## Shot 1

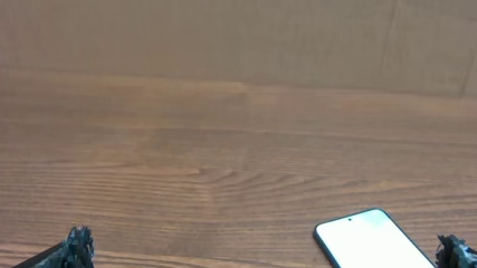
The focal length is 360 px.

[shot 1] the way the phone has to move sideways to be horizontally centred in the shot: left.
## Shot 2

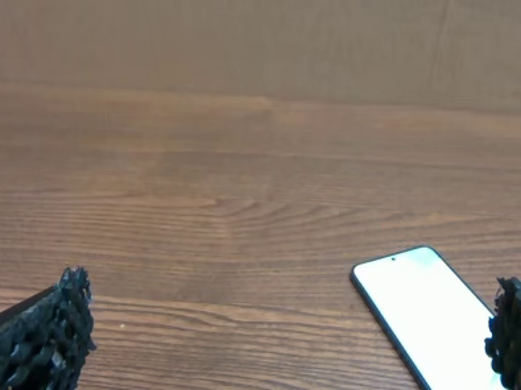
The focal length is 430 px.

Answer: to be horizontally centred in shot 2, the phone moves left.
